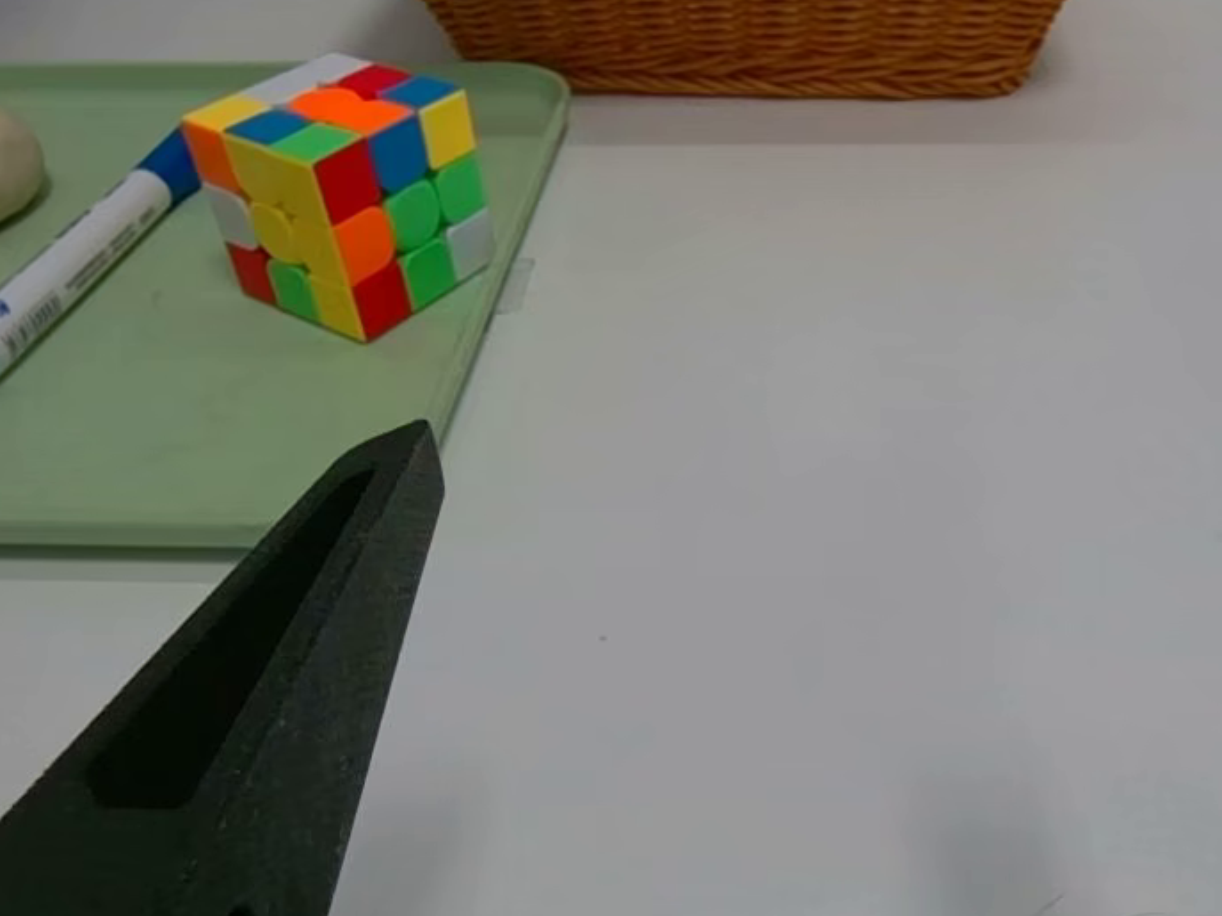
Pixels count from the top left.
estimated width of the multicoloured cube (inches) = 2.9
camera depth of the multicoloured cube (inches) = 11.5
